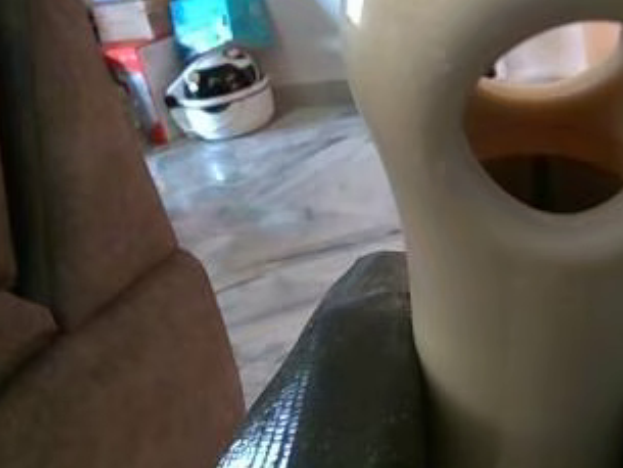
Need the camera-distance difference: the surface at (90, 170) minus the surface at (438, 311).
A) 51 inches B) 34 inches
B
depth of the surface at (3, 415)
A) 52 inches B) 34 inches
B
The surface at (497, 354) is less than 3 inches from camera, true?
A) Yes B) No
A
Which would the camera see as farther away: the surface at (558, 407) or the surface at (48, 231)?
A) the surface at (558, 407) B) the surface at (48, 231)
B
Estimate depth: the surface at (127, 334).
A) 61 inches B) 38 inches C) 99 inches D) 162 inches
B
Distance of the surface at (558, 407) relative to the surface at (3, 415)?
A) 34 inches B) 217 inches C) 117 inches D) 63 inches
A
